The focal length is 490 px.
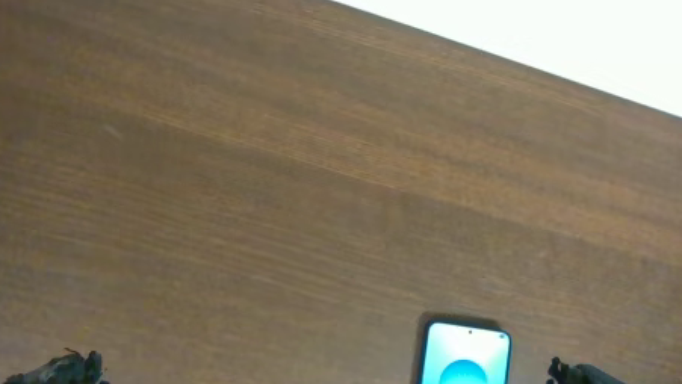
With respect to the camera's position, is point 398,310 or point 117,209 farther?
point 398,310

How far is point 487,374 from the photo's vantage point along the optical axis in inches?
15.97

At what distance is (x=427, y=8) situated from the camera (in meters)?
0.43

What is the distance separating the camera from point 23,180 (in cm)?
37.0

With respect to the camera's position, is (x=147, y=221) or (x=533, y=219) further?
(x=533, y=219)

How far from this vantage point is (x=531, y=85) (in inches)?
18.52

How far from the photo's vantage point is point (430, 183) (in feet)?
1.42

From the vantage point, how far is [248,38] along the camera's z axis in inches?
16.68

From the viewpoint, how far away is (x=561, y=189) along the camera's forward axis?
0.46 metres

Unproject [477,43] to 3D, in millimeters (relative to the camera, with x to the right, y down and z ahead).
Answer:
(125, -137, 458)

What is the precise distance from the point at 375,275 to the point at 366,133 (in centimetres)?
12.3

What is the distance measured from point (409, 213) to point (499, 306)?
4.50 inches

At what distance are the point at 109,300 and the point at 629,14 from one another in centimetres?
45.1

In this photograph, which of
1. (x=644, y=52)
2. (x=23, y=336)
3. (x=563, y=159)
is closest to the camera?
(x=23, y=336)

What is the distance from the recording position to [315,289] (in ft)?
1.31

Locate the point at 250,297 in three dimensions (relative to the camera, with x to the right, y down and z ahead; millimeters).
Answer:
(-72, 84, 388)

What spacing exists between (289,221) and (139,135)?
138mm

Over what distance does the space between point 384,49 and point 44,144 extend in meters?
0.29

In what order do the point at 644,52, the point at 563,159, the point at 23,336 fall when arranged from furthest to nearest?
the point at 563,159 → the point at 644,52 → the point at 23,336

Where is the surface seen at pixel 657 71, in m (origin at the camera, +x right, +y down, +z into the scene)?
(0.280, -0.106, 0.437)

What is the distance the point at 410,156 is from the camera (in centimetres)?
43.5

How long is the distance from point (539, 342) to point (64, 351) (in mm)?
388

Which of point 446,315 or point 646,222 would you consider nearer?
point 446,315
